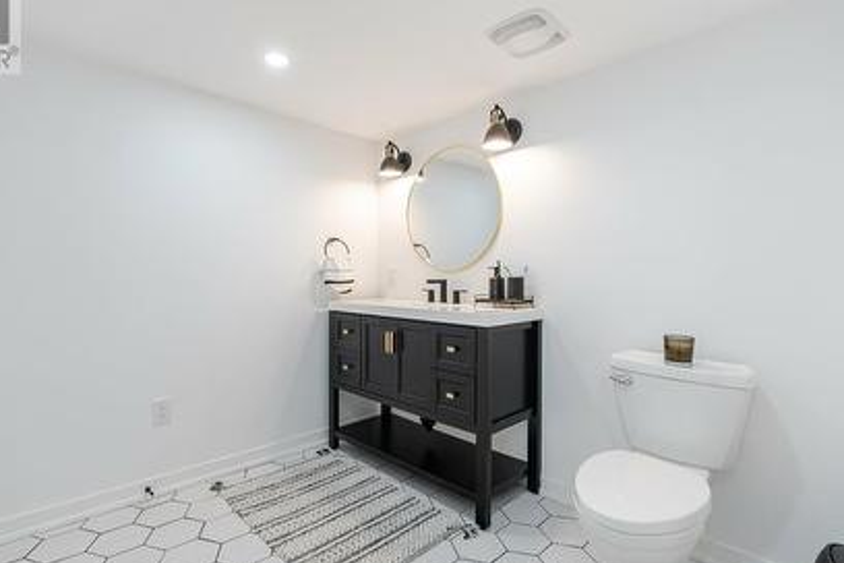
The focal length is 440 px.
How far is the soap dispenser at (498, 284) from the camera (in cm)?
225.8
